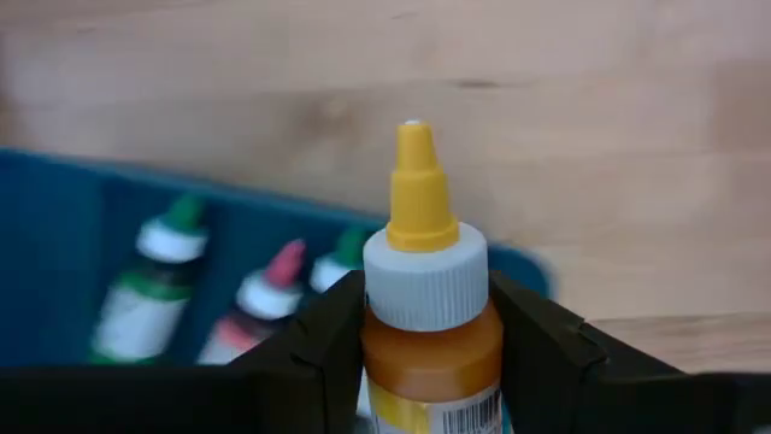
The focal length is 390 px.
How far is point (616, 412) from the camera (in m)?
0.051
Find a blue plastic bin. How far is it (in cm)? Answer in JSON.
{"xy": [78, 204], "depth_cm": 22.3}
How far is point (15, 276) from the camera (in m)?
0.229
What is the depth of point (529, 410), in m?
0.076
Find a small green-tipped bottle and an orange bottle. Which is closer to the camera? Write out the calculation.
Small green-tipped bottle: pixel (151, 291), depth ≈ 20.5 cm
Orange bottle: pixel (431, 333), depth ≈ 8.2 cm
Comparison: 8.2 < 20.5
Closer: orange bottle
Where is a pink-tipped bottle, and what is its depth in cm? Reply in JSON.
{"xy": [269, 295], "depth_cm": 20.6}
